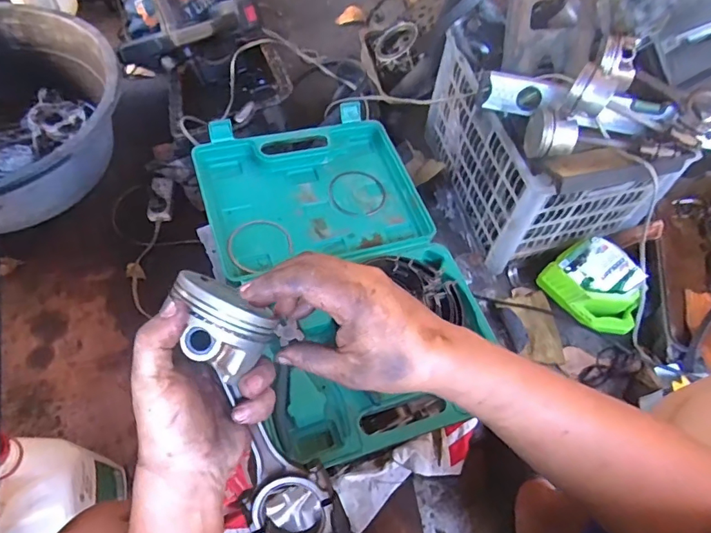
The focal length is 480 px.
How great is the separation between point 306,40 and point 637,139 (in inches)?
44.25

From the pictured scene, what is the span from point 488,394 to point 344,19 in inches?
50.77

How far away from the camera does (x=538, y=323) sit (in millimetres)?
904

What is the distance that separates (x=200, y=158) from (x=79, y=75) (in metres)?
0.714

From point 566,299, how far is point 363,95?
586 millimetres

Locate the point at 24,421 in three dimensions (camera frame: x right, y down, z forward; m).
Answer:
(-0.550, 0.259, 0.784)

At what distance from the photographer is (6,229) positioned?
0.902m

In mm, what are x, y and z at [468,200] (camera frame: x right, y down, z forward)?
(231, -135, 1001)

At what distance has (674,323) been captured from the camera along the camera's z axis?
2.859 feet

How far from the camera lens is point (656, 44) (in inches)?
30.57

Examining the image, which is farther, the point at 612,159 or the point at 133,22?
the point at 133,22

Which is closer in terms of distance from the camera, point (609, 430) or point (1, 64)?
point (609, 430)

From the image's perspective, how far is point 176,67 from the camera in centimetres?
116.0

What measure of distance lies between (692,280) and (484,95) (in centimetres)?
54.6

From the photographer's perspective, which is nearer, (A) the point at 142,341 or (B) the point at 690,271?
(A) the point at 142,341

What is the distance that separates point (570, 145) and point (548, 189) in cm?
6.8

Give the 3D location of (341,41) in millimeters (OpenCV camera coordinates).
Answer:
(-41, -660, 1457)

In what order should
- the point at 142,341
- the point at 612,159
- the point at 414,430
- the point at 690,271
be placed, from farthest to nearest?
the point at 690,271 > the point at 612,159 > the point at 414,430 > the point at 142,341

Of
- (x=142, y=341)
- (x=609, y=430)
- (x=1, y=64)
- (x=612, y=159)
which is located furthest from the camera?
(x=1, y=64)

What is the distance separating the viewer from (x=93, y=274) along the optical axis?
0.938 metres

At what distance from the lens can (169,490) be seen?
28.9 centimetres

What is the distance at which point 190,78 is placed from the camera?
1168mm

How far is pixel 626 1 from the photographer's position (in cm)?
82.3
